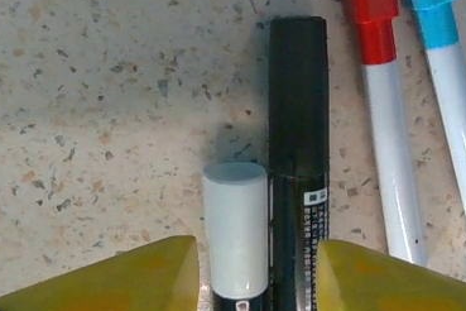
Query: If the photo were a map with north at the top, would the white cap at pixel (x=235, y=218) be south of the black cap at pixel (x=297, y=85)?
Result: yes
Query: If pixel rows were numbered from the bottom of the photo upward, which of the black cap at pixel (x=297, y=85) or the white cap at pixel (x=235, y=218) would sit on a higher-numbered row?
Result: the black cap
